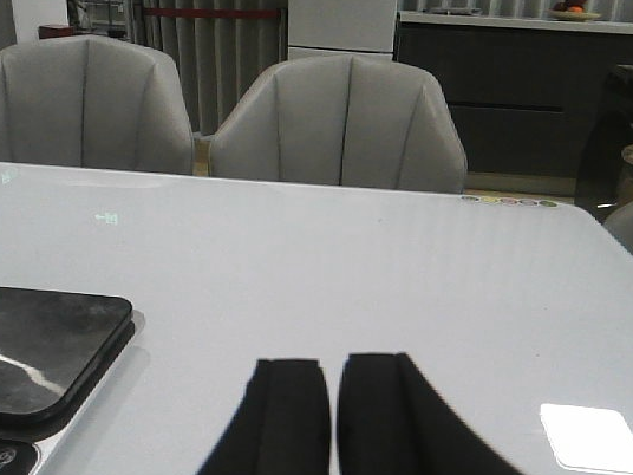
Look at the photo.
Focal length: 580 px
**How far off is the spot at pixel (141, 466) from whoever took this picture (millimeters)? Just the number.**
350

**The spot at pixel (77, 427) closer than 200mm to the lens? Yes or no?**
no

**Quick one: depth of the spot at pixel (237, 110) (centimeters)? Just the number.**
112.7

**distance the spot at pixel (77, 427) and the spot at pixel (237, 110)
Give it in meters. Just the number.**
0.834

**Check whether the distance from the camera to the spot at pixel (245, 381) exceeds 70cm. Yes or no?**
no

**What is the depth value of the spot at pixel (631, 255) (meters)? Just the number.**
0.689

